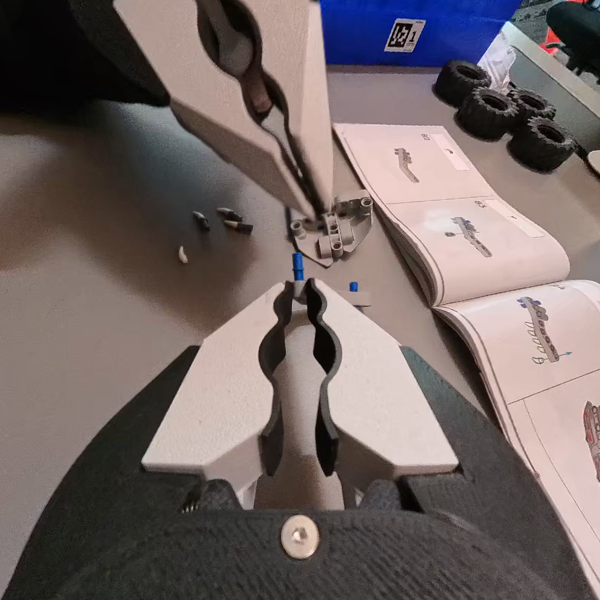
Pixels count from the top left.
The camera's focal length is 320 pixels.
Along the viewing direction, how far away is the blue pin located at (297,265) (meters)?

Roughly 0.15 m.

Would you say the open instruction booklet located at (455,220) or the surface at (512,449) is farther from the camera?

That would be the open instruction booklet located at (455,220).

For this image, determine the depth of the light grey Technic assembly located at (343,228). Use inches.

Roughly 9 in.

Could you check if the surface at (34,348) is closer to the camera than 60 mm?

no

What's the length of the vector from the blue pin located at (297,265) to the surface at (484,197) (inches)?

Approximately 9 in.

